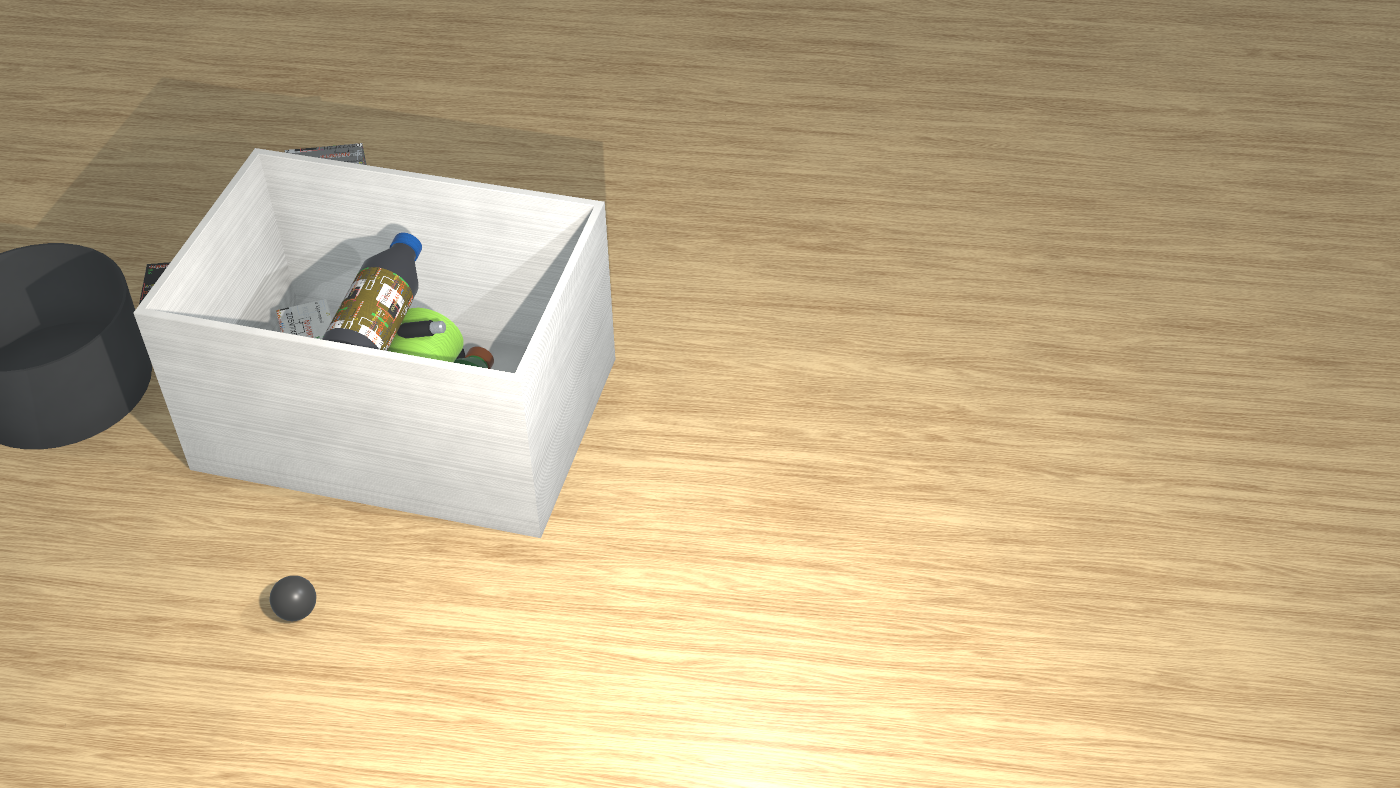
The vector from the plug near 421,329 to the bottle near 378,297 has a length of 0.05m.
A string stretched from the ball near 293,598 to the surface at 508,251 would measure 0.42m.
The direct distance between the surface at 1367,122 and the surface at 81,1 works out to 1.76m.
Between the surface at 81,1 and the bottle near 378,297, the one that lies farther from the camera is the surface at 81,1.
Of the two, the surface at 518,750 and the surface at 508,251, the farther is the surface at 508,251.
